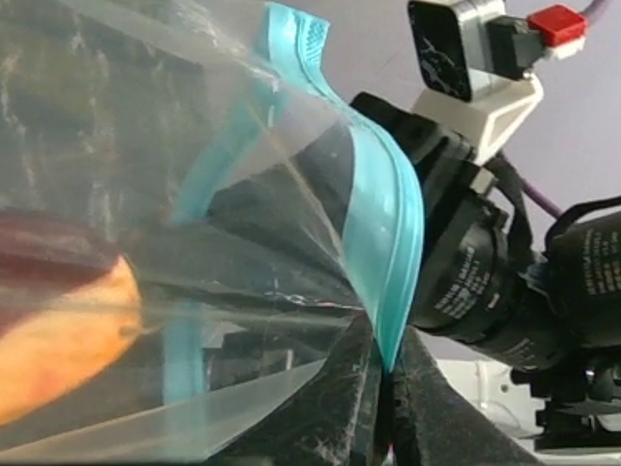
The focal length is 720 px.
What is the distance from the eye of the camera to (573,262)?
294mm

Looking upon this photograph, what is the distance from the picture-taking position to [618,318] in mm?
282

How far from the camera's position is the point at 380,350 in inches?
4.67

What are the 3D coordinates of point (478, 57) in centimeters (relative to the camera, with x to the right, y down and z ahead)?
(6.7, -7.0, 28.1)

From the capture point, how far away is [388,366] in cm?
11.2

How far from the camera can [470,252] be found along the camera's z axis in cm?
28.4

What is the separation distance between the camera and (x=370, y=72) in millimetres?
777

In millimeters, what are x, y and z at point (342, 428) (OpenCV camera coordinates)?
(4, 23, 86)

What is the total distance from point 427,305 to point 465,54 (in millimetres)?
100

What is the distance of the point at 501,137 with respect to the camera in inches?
11.21

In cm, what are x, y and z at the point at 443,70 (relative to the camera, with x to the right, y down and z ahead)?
(5.6, -6.7, 29.5)

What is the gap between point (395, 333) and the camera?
0.410 ft

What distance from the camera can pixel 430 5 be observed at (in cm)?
28.5

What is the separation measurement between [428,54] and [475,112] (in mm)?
34

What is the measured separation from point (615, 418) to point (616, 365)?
0.148ft

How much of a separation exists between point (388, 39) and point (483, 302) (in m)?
0.521
